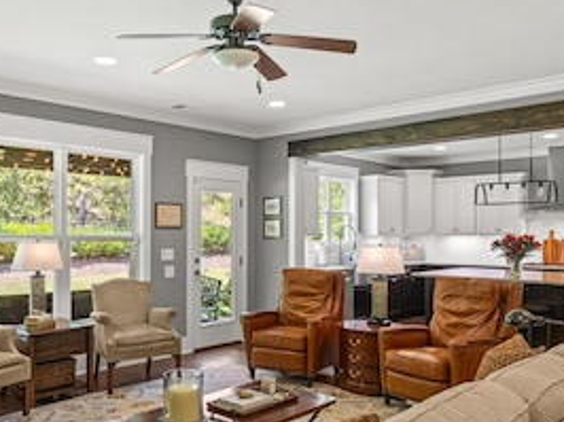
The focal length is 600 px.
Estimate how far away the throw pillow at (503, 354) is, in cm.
245.1
